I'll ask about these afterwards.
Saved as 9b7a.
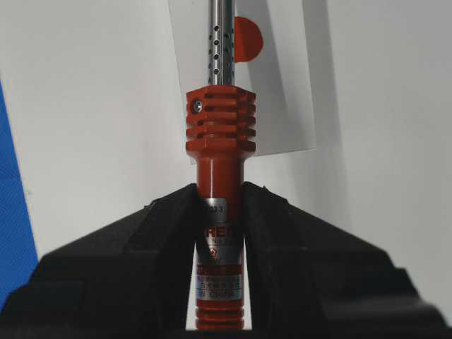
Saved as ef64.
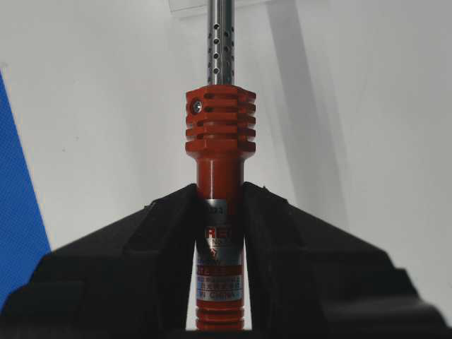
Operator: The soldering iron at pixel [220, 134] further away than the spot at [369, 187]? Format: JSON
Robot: {"result": false}
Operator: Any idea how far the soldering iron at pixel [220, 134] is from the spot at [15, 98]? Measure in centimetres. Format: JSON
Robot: {"result_cm": 11.5}
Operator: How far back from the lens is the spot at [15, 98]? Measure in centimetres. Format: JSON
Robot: {"result_cm": 21.2}
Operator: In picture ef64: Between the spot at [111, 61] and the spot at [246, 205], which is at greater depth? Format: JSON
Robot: {"result": "spot at [111, 61]"}
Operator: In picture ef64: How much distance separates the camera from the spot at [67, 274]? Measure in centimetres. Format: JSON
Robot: {"result_cm": 8.0}
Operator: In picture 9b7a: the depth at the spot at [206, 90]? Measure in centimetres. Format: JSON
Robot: {"result_cm": 15.3}
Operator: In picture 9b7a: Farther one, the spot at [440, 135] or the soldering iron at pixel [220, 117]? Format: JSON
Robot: {"result": "spot at [440, 135]"}
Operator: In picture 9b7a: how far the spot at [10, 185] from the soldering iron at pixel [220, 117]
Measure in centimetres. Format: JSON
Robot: {"result_cm": 13.0}
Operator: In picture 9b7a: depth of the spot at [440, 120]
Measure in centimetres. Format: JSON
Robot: {"result_cm": 20.3}
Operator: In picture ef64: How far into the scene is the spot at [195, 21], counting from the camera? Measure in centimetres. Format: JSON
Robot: {"result_cm": 20.3}
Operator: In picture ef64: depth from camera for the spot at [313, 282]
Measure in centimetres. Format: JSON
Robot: {"result_cm": 7.8}
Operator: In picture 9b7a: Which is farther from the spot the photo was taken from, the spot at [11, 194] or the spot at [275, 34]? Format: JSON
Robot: {"result": "spot at [11, 194]"}
